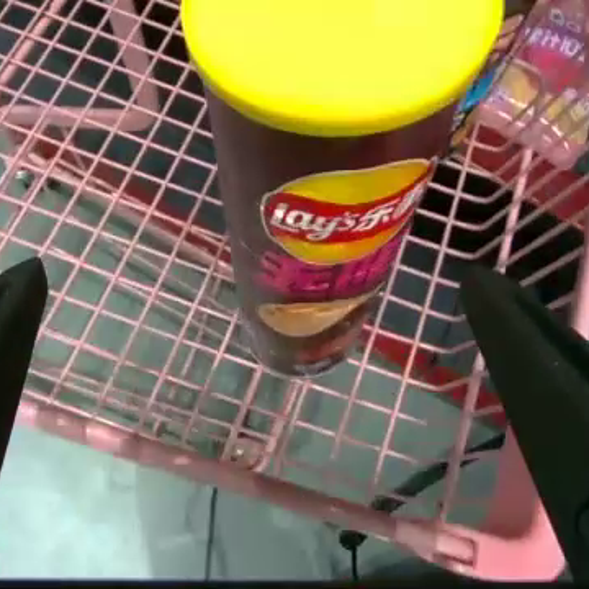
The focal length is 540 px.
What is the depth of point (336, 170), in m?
0.126
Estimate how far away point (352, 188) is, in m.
0.133
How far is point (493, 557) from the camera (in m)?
0.169
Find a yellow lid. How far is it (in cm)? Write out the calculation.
Position in the image: (336, 67)
Edges: (198, 68), (478, 68)
Size in pixels = 478 - 198 = 280 px
Physical size ≈ 5.9 cm
Depth = focal length × physical size / size in pixels = 540 × 5.9 / 280 = 11.4 cm
